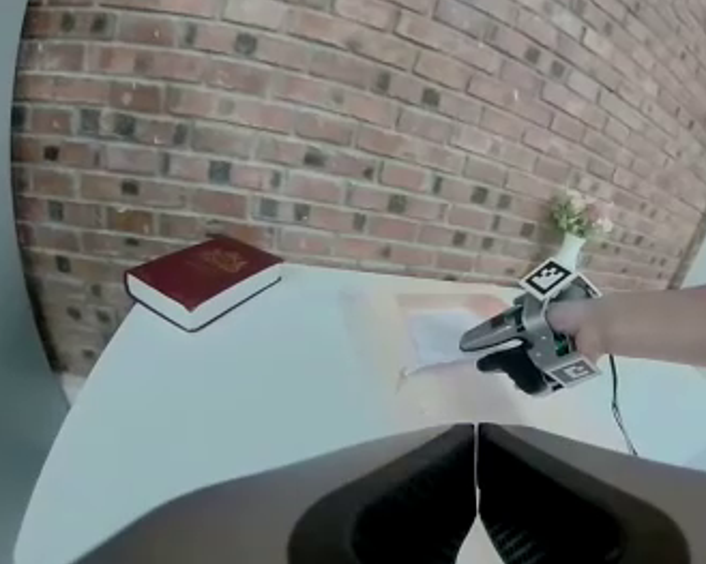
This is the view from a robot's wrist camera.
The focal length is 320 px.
[request] Which one is farther, camera-wise: point [335, 20] or point [316, 271]?
A: point [316, 271]
B: point [335, 20]
[reply] A: point [316, 271]
[request] In three-dimensional space, how far apart are point [432, 395] and point [552, 425]?
A: 19.9 cm
B: 6.9 cm
C: 11.7 cm
[reply] A: 19.9 cm
[request] I'm trying to tell which is farther from the camera, point [432, 395] or point [468, 232].
A: point [432, 395]
B: point [468, 232]
[reply] B: point [468, 232]
[request] does point [696, 213] exceed 210 cm in distance from the camera
A: Yes
B: No
[reply] B: No
[request] Judging from the image, how far is point [335, 20] from point [666, 344]?
A: 343.9 cm
B: 76.6 cm
C: 162.3 cm
D: 36.2 cm
[reply] B: 76.6 cm
[request] What's the depth to point [666, 344]?
A: 23.4 cm
B: 10.8 cm
[reply] A: 23.4 cm
